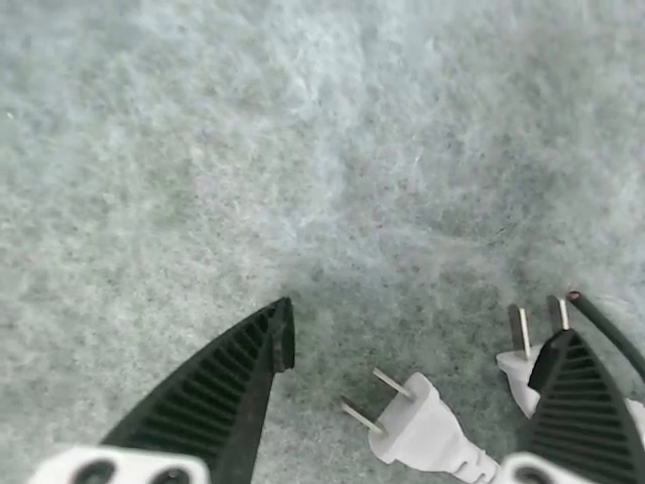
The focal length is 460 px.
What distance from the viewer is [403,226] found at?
5.06 inches

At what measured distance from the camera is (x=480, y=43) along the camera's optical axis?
124mm

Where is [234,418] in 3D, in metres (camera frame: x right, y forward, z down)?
(-0.016, 0.088, 0.035)

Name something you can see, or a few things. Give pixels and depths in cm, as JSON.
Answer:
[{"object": "two-prong plug", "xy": [428, 435], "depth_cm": 12.5}]

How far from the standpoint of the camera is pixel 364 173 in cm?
12.5

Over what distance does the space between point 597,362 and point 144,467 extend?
3.56 inches

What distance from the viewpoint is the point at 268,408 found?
0.13m

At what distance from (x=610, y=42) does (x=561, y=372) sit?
0.09 meters

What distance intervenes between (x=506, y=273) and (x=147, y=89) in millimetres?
111

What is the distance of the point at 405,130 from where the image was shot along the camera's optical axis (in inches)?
4.92

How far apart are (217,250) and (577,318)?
0.11 m

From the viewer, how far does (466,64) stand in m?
0.12

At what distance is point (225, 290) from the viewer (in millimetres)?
125

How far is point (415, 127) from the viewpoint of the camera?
0.411ft

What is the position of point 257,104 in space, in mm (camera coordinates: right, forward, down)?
(-16, 119, -35)
